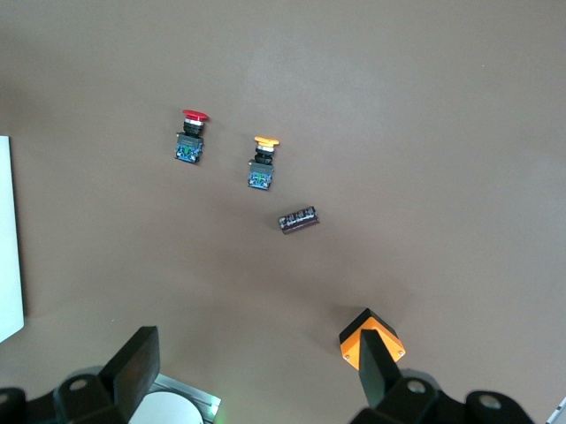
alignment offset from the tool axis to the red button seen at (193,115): Left 0.12 m / up 0.17 m
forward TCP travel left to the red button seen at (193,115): 0.38 m
